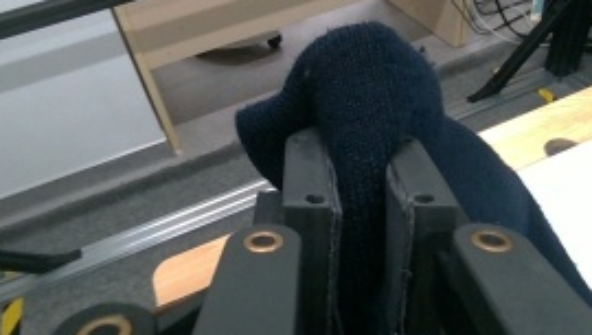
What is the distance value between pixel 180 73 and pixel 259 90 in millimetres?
399

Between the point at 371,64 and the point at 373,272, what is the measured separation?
0.138 ft

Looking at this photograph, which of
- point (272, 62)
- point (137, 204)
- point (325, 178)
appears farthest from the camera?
point (272, 62)

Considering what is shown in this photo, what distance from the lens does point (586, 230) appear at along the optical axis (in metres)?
0.519

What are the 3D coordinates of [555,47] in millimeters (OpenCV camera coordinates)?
(903, -420, 1614)

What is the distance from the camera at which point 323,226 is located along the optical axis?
0.260ft

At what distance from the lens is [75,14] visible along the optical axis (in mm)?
917

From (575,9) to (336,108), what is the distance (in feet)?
5.621

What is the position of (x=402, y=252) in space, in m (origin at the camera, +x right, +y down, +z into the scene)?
(0.018, 0.014, 0.080)

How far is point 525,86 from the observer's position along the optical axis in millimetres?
1669

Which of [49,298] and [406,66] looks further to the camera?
[49,298]

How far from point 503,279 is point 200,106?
1.804 meters

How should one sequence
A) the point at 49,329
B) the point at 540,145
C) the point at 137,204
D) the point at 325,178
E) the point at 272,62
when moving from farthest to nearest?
the point at 272,62
the point at 137,204
the point at 49,329
the point at 540,145
the point at 325,178

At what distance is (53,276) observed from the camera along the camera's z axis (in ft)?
4.423

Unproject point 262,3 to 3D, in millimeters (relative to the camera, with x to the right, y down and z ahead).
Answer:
(-105, -513, 1450)

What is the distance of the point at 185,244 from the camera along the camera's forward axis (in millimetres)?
1369

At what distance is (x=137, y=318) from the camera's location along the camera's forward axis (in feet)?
0.200

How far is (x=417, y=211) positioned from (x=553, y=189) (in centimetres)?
56.6

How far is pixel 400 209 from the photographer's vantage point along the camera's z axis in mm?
81

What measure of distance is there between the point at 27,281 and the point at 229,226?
579mm

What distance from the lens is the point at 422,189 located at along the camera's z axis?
8.1 cm

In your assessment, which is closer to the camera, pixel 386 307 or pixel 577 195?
pixel 386 307
